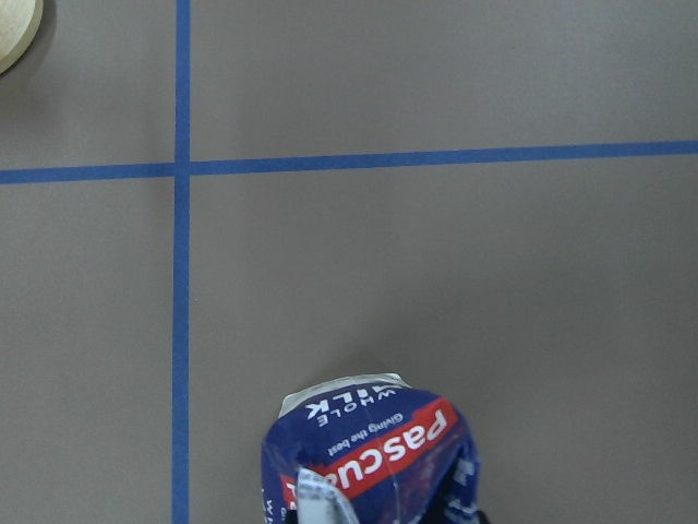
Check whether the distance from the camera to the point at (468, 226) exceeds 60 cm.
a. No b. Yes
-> a.
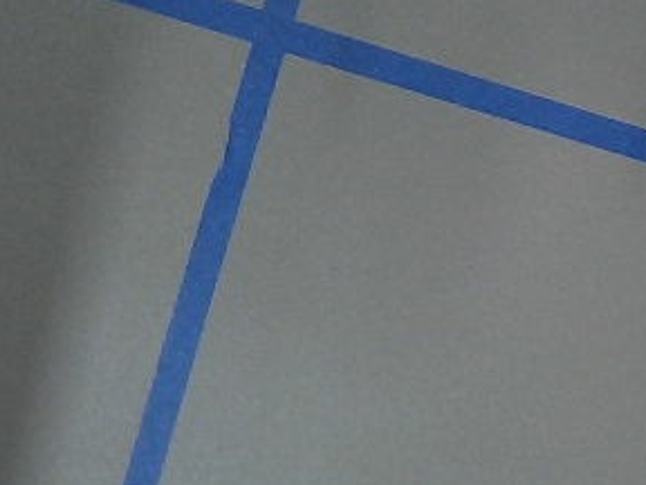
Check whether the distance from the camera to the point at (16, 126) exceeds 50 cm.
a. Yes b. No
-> b.
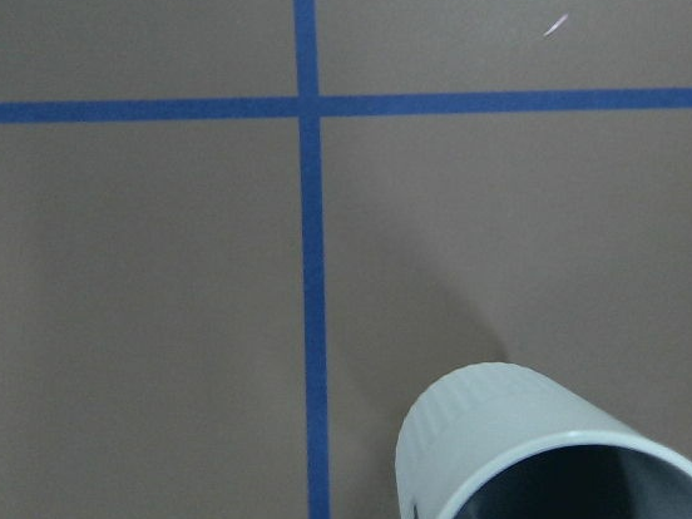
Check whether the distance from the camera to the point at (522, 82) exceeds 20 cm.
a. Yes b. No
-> a.
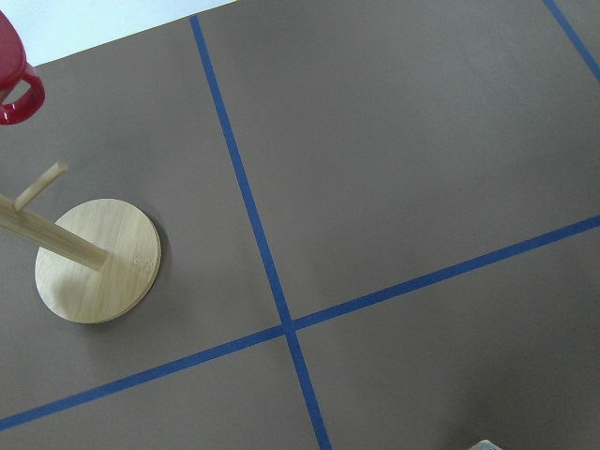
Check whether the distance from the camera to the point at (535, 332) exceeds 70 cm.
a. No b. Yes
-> a.
